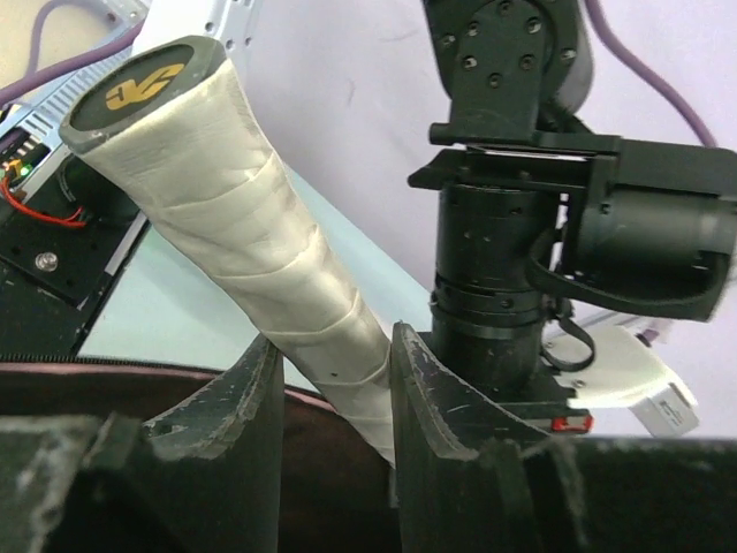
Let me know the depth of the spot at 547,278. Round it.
22 centimetres.
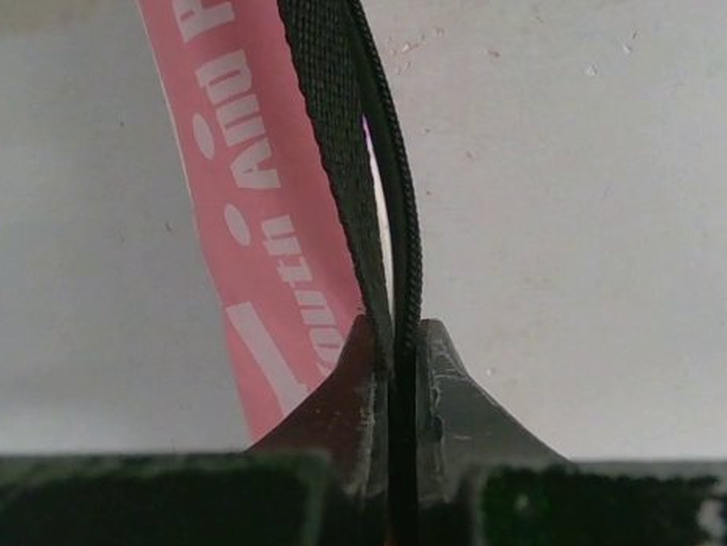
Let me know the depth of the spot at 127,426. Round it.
30 centimetres.
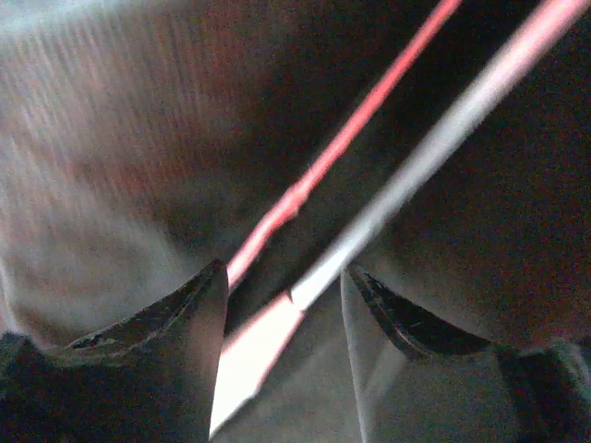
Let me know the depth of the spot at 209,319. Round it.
11 centimetres.
